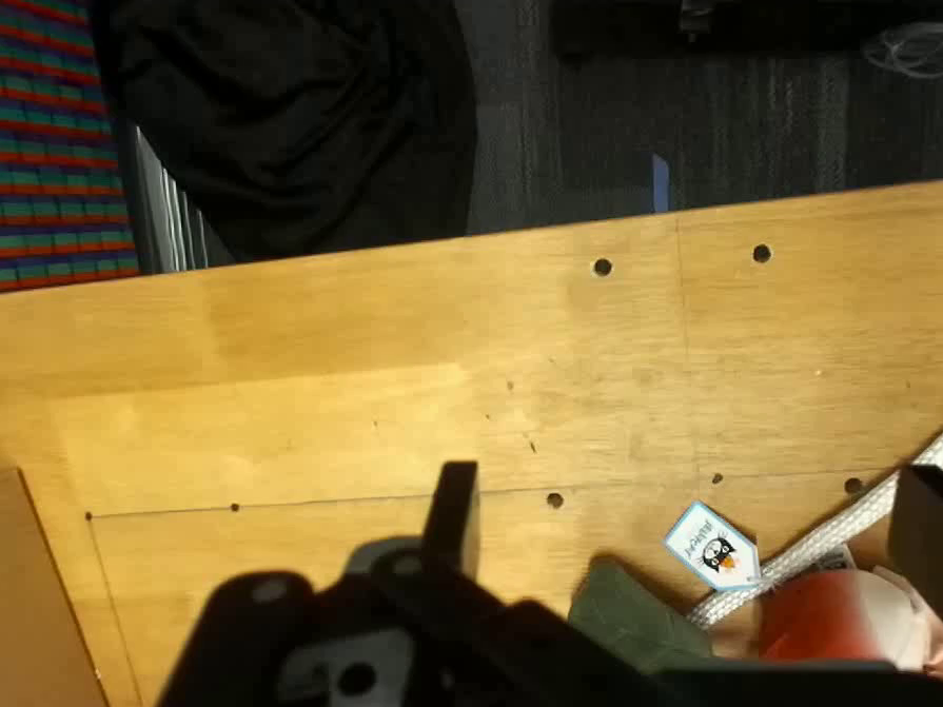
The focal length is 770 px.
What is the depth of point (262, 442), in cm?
45.8
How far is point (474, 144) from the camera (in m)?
1.140
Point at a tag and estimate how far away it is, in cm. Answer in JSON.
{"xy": [705, 544], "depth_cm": 42.1}
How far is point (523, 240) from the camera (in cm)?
40.6
